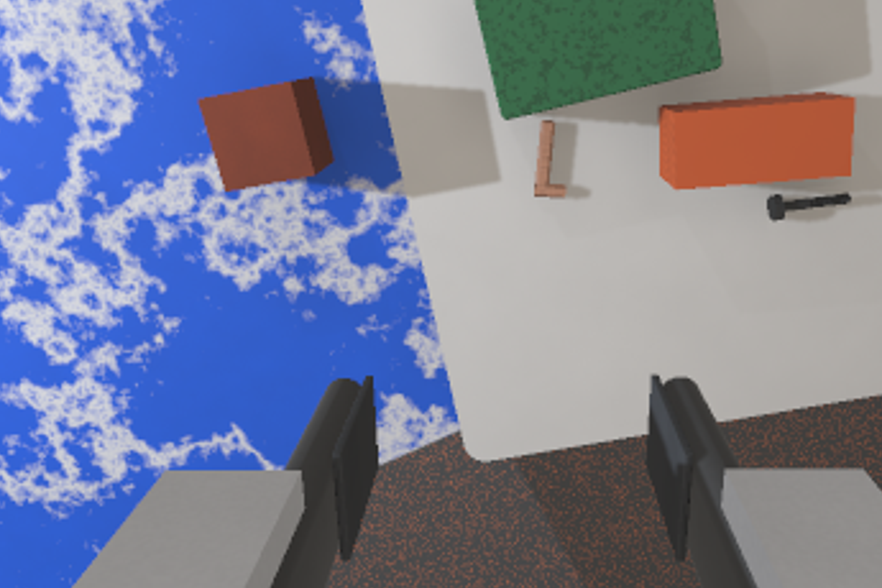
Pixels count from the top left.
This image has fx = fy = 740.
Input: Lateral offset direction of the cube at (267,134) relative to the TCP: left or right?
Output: left
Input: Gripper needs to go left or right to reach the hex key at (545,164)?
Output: right
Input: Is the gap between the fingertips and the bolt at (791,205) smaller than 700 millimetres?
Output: yes
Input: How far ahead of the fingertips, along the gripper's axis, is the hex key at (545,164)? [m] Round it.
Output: 0.29 metres
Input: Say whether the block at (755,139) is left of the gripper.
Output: no
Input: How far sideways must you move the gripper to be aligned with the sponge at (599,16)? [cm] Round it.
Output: right by 4 centimetres
